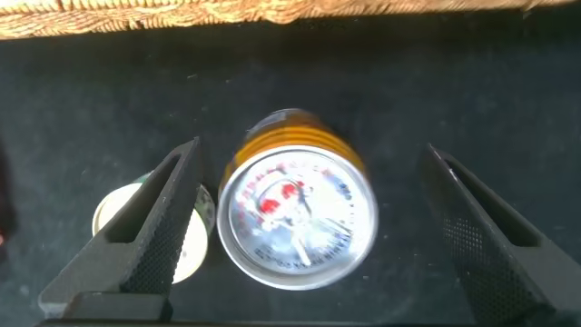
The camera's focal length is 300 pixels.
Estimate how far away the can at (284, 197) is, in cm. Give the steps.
Actual span ≈ 6.3 cm
Endpoints: (235, 155), (359, 263)
Apparent span = √((359 - 235)² + (263 - 155)²) = 164 px
Depth = focal length · actual span / apparent span = 300 · 6.3 / 164 = 11.5 cm
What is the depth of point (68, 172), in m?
0.195
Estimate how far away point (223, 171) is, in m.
0.195
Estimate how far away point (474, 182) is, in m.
0.100
